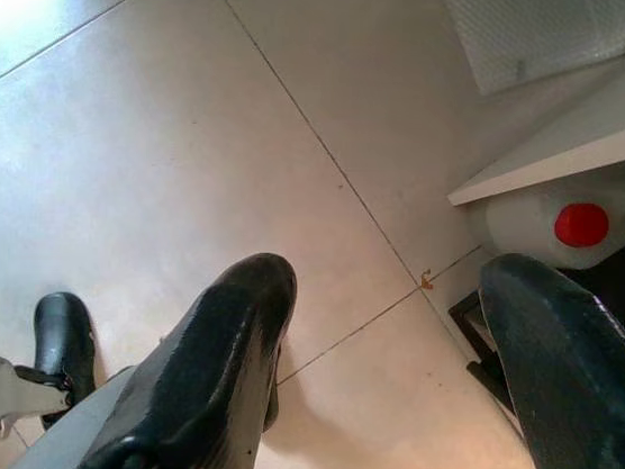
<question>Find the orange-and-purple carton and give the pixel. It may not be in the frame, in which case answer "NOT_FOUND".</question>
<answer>NOT_FOUND</answer>
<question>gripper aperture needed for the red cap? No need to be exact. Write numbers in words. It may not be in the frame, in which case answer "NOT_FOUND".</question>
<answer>Fifty-five millimetres.</answer>
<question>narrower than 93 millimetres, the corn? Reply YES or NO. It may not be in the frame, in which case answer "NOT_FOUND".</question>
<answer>NOT_FOUND</answer>
